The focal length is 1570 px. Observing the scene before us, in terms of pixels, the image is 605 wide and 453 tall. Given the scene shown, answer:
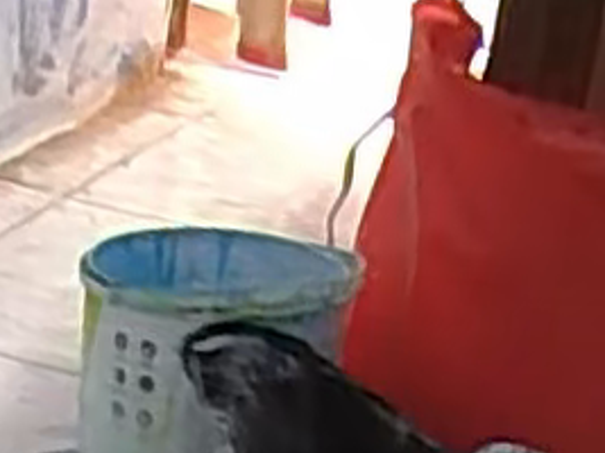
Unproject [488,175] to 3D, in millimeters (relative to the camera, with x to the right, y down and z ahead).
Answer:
(125, -34, 1074)

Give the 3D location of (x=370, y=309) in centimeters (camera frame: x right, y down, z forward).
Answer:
(4.7, 5.8, 109.8)

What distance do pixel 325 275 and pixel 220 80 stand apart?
1.31m

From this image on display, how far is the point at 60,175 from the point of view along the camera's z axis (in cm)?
186.3

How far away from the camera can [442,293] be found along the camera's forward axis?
43.03 inches

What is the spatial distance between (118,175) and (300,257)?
2.809 ft

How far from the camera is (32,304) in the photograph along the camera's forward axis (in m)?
1.44

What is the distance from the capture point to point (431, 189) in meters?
1.08

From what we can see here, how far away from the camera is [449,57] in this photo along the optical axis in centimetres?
108.8

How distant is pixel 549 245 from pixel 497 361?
0.282 feet

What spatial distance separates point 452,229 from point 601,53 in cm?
27.1

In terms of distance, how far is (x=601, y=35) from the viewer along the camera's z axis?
125.3cm

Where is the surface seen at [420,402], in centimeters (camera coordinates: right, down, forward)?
(8.1, 12.2, 108.8)

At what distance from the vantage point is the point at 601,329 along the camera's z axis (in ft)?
3.50

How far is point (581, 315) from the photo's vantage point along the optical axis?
1.07 metres

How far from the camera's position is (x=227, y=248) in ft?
3.65

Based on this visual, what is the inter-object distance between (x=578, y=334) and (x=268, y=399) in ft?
0.81

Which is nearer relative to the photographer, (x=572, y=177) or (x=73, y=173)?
(x=572, y=177)

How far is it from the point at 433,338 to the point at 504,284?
6.1cm
